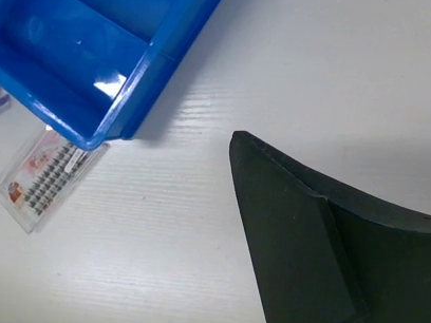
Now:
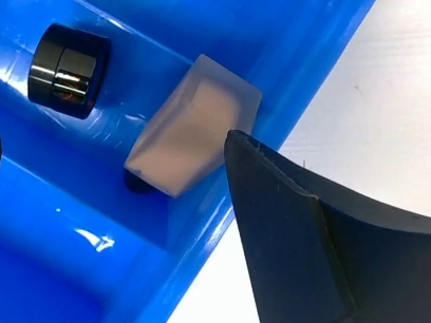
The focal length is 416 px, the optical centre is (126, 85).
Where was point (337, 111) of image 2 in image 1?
out of view
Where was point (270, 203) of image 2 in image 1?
on the gripper
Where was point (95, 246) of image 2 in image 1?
hidden
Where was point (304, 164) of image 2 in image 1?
out of view
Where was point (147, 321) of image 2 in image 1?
out of view
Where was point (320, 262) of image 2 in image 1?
on the gripper
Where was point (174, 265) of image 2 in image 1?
out of view
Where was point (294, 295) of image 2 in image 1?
on the gripper
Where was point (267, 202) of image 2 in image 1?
on the gripper
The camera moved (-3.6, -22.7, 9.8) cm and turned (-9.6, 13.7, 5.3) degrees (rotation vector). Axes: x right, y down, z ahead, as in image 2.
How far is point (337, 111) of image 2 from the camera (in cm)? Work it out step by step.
Same point in image 1: out of view, so can't triangulate
Depth ~ 23.6 cm
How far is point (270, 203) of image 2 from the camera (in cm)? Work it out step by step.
Same point in image 1: it moves with the camera, so can't triangulate
Depth ~ 10.2 cm
